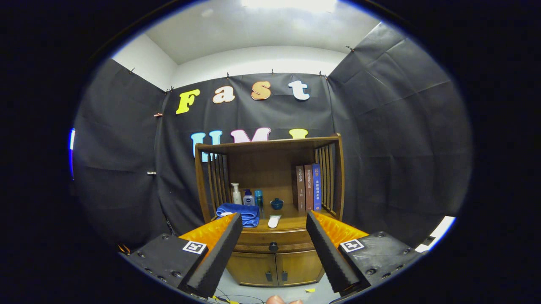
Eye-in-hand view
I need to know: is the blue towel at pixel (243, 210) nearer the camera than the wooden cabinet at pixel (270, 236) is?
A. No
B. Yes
A.
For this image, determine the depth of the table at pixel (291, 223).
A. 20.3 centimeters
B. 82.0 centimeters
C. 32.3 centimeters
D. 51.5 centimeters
D.
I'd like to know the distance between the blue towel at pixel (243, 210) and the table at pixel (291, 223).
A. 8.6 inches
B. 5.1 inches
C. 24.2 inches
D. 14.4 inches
A.
